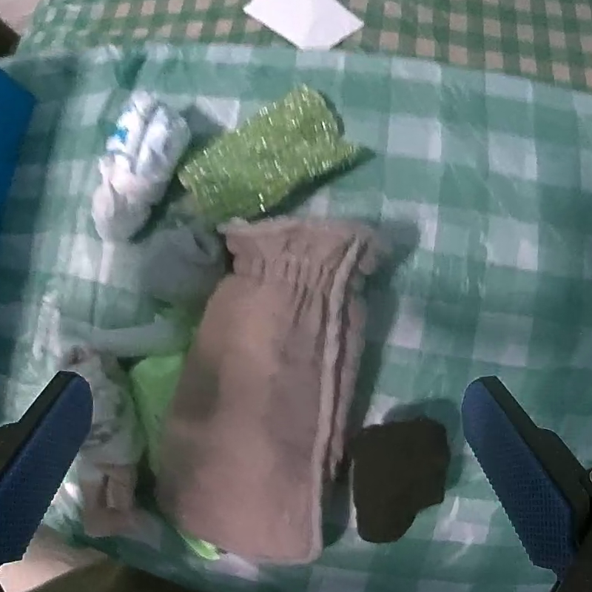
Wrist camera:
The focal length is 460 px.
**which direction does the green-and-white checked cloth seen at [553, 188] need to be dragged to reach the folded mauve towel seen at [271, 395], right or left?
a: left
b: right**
a

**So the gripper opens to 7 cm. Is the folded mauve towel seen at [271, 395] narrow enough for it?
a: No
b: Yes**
a

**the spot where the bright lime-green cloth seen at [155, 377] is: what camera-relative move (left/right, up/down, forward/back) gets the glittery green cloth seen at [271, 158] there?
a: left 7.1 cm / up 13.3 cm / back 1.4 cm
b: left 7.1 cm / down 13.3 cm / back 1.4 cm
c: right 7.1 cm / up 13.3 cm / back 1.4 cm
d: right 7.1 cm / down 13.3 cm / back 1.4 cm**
b

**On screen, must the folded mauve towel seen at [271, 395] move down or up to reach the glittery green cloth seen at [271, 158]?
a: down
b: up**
b

